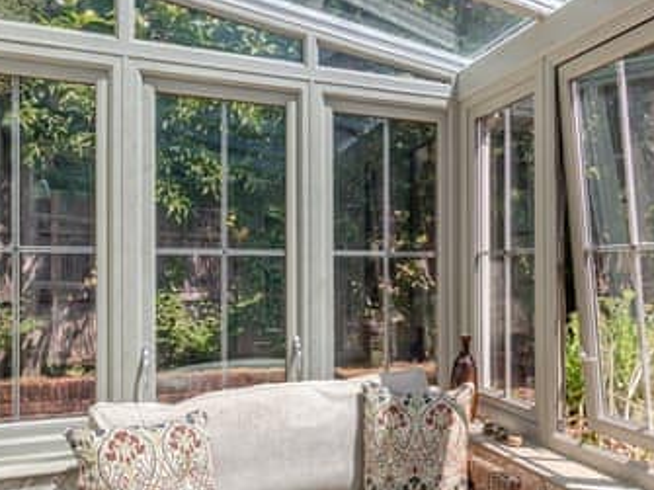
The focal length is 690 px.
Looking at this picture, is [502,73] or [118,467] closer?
[118,467]

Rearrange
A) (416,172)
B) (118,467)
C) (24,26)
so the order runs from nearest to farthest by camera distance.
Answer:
(118,467) < (24,26) < (416,172)

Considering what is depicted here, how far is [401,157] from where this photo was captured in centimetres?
352

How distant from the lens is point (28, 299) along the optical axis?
9.82 feet

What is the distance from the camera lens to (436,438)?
261 centimetres

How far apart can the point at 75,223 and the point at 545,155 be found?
6.43 ft

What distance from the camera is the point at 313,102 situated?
3338 mm

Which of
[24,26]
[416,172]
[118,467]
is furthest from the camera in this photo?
[416,172]

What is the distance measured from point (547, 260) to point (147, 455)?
1.65 metres

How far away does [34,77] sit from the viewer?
3028 millimetres

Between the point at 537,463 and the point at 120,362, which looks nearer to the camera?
the point at 537,463

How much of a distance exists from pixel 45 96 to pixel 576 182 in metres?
2.17

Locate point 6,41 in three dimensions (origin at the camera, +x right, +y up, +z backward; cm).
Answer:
(-121, 78, -295)

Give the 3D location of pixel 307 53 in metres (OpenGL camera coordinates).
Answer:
(-0.07, 0.89, -3.32)

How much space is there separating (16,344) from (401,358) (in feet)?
5.50

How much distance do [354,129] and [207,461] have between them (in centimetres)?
173

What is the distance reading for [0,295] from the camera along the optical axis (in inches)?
117

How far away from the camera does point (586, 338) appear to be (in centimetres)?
256

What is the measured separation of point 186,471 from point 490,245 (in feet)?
5.70

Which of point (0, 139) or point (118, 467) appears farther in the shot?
point (0, 139)

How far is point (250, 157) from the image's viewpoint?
329 cm

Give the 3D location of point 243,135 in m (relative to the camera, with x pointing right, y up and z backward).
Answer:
(-0.37, 0.50, -3.28)

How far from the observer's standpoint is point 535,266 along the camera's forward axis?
281 cm
